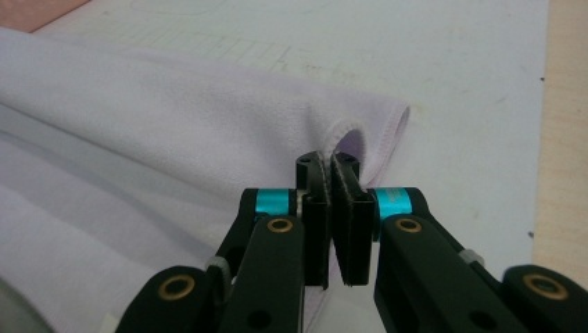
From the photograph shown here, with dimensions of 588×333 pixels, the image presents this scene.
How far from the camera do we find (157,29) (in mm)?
343

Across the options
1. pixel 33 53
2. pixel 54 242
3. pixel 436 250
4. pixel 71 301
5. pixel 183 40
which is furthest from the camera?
pixel 183 40

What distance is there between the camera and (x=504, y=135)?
0.18m

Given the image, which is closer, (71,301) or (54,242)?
(71,301)

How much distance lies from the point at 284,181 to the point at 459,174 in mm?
105

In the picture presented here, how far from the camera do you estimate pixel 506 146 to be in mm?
178

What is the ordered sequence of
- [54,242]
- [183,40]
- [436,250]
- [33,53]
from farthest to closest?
[183,40] → [33,53] → [54,242] → [436,250]

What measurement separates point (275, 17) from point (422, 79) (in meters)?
0.18

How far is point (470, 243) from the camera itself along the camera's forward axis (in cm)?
14.7

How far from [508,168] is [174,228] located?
0.631ft

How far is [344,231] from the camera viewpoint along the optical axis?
0.263ft

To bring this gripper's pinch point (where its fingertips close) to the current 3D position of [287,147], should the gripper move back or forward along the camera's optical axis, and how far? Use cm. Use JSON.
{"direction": "forward", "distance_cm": 2.1}

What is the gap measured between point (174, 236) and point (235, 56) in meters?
0.18

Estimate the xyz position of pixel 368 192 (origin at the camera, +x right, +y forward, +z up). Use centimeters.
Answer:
(2.1, 8.3, -0.7)

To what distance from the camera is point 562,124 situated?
0.19m

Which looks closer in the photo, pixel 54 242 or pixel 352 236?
pixel 352 236

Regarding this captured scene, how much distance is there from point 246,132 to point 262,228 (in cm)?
8.4

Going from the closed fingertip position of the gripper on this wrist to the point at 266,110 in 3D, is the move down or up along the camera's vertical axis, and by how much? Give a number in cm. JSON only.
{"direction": "up", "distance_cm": 3.2}

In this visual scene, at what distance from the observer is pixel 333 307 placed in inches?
5.42

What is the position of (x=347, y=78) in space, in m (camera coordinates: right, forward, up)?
(0.043, 0.239, 0.069)

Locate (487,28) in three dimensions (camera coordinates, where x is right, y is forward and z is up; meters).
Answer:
(0.164, 0.253, 0.117)

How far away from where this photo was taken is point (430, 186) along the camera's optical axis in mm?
169

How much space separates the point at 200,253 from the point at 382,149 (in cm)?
11.3

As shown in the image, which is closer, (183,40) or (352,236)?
(352,236)

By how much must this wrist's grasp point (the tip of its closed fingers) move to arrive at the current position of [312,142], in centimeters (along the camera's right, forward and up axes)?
(-0.1, 1.5, 1.7)

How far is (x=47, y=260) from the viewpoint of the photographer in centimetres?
17.5

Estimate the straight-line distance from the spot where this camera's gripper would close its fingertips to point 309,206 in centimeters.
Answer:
3.5
